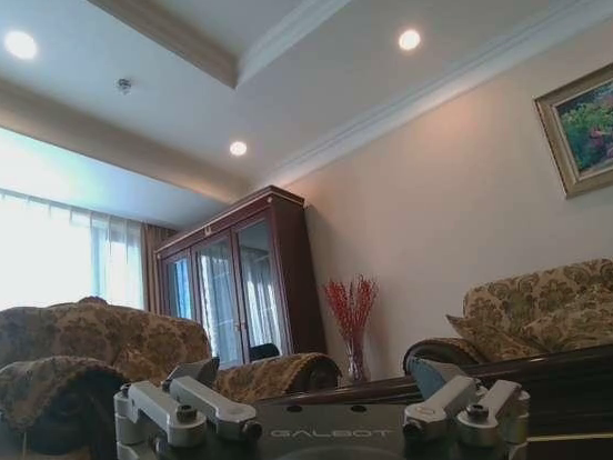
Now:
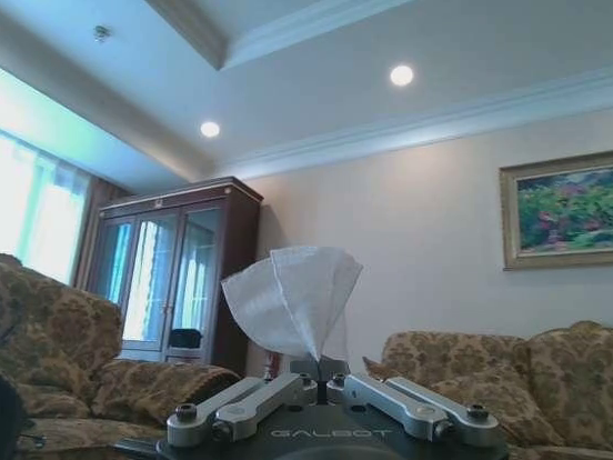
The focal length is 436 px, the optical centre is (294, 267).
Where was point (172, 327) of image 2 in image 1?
[249, 343]
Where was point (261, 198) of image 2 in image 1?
[302, 200]
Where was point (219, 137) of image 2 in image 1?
[248, 154]
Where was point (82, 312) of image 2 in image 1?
[170, 334]
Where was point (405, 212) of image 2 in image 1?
[448, 172]
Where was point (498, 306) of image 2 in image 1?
[570, 235]
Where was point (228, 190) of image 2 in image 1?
[269, 199]
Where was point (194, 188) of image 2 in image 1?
[237, 206]
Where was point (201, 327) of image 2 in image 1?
[275, 337]
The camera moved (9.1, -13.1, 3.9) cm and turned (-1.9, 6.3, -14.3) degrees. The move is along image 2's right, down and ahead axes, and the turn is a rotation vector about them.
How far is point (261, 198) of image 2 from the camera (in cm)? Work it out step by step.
In image 1: (302, 200)
Lens distortion: small
Without the rotation = (302, 200) rotated by (1.9, -6.3, 14.3) degrees = (273, 183)
Shift in y = 183 − 198 = -15 px
Pixels from centre = 183 − 267 = -84 px
Depth = (focal length × move down − pixels from centre × move ahead) ÷ shift = (436 × (-13.1) − (-84) × 3.9) ÷ (-15) = (-5711.6 − (-327.6)) ÷ (-15) = -5384 ÷ (-15) = 358.9 cm
